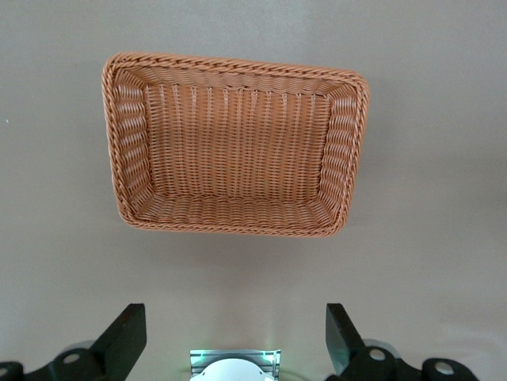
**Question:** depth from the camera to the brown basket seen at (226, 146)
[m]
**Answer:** Close to 0.475 metres.

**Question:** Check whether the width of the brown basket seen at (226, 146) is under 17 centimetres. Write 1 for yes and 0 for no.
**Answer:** 0

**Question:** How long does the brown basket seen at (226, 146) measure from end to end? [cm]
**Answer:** close to 34.0 centimetres

